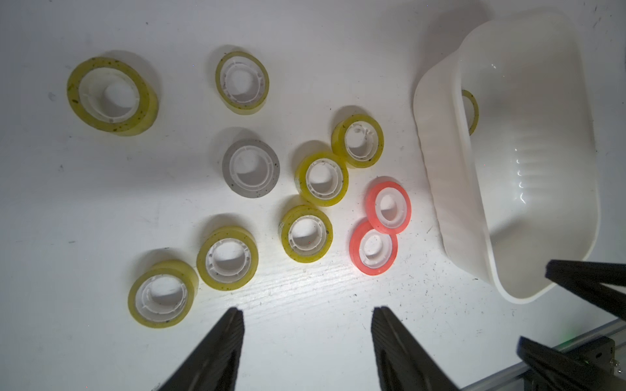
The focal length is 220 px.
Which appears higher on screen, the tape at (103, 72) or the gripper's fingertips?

the tape at (103, 72)

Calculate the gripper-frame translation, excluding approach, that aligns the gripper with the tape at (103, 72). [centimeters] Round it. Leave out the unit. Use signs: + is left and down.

[15, -9]

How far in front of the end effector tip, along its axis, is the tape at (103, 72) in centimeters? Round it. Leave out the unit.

11

